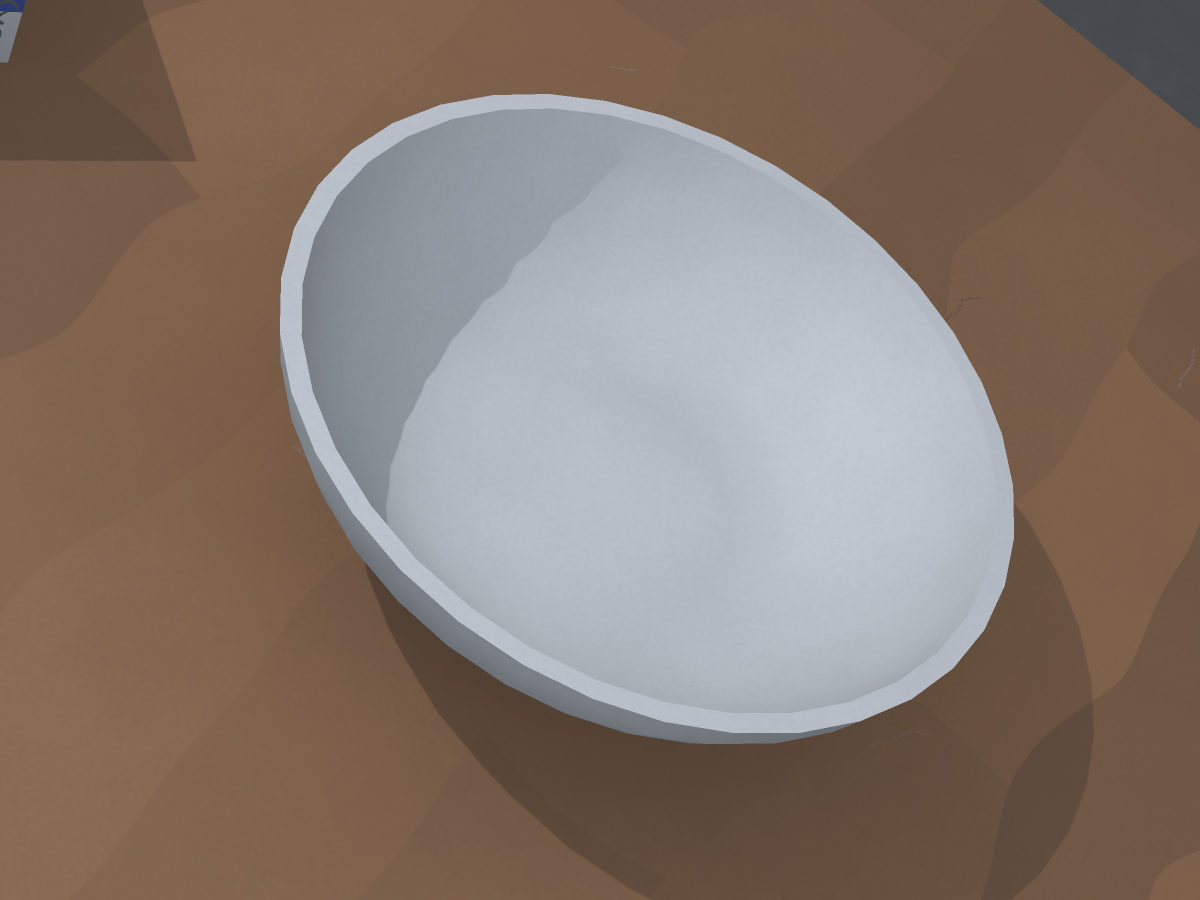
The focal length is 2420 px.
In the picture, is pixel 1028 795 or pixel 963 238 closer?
pixel 1028 795

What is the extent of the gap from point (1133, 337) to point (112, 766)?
0.706 feet

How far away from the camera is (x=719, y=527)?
0.365m

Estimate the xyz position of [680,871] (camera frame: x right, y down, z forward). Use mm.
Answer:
(11, 57, 330)

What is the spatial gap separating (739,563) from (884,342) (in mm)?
44

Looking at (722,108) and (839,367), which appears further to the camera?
(722,108)

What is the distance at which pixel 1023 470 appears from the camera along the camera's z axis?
0.406 m

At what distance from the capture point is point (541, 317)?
0.376 metres

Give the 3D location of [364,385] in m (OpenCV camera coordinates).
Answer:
(-0.034, -0.009, 0.349)

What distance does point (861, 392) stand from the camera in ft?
1.241

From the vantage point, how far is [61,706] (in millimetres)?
308

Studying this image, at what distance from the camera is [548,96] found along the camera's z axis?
0.370 metres

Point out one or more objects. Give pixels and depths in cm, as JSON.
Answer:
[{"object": "bowl", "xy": [641, 421], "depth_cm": 37.2}]

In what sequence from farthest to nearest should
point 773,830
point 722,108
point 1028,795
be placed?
point 722,108 > point 1028,795 > point 773,830

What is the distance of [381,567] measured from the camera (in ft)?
1.015

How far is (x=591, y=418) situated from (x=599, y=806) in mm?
65

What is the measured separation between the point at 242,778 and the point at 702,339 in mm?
112

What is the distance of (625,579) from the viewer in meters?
0.352
